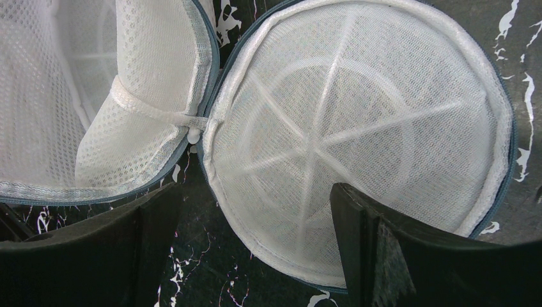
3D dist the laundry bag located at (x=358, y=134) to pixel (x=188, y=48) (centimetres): 10.0
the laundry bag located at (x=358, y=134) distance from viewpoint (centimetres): 14.0
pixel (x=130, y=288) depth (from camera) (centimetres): 9.1
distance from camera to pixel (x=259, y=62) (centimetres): 15.9
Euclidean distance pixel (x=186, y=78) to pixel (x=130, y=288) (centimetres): 10.8
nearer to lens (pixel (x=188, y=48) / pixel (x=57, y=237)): pixel (x=57, y=237)
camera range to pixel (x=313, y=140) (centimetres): 15.1
